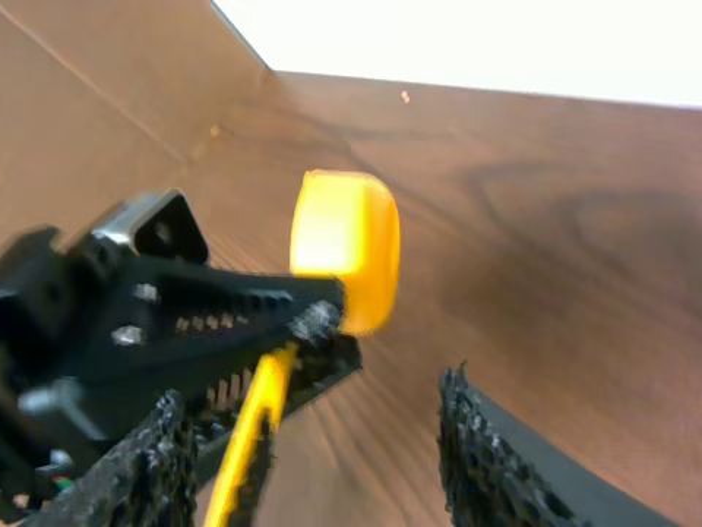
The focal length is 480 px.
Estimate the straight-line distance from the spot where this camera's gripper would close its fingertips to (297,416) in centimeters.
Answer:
31.2

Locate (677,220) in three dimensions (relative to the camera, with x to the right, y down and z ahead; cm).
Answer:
(20.0, -2.7, 31.3)

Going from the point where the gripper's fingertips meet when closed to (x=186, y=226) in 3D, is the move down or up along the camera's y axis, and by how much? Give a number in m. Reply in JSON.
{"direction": "up", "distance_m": 0.052}

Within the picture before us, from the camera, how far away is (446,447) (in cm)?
9.1

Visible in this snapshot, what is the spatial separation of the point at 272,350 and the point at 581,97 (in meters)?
0.38

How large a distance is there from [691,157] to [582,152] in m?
0.07

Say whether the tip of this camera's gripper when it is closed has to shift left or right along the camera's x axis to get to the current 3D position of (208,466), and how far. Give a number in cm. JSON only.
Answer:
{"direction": "left", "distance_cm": 3.2}

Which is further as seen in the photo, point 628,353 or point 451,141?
point 451,141

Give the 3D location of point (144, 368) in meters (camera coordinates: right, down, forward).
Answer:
(-0.054, 0.027, 0.118)

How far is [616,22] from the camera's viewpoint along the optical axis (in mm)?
330

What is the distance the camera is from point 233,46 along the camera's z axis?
0.76 metres

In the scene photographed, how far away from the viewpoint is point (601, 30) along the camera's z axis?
341 millimetres

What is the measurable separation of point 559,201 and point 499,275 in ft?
0.23

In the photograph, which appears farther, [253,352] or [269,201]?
[269,201]

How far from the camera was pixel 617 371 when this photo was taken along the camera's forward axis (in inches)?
11.28

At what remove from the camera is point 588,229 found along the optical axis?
13.45 inches

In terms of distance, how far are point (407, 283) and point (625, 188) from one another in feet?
0.55

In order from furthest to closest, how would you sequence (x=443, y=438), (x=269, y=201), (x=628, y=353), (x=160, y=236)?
(x=269, y=201) → (x=628, y=353) → (x=160, y=236) → (x=443, y=438)

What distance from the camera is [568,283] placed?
32.9 centimetres

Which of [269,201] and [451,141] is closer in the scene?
[451,141]

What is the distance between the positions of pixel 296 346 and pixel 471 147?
34.8 cm

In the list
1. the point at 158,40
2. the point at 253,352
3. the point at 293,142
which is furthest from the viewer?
the point at 158,40

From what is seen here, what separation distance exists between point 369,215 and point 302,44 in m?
0.58

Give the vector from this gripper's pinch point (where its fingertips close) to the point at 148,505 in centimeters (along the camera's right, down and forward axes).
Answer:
(-1.9, 0.1, -2.8)

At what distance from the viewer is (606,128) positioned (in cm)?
37.6

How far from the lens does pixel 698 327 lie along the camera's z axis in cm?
27.7

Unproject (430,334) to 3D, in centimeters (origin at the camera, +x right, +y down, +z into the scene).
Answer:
(5.8, 5.3, 36.4)
